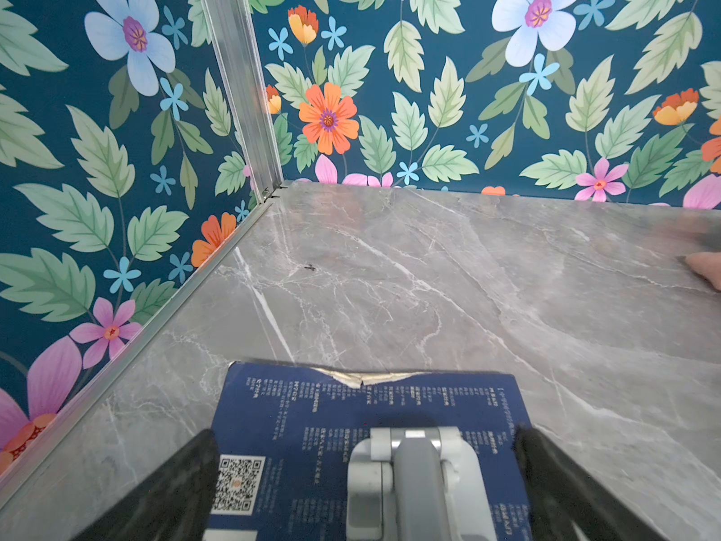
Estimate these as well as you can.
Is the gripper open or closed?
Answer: The gripper is open, with its two dark fingers spread apart.
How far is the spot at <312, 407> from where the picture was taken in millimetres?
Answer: In this image, the depth of the spot at <312, 407> is roughly 183 millimeters.
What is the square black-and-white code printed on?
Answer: It is printed on the dark blue item with rows of pale text.
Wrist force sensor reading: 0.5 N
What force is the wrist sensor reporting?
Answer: 0.5 N
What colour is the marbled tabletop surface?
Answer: The marbled surface is grey.
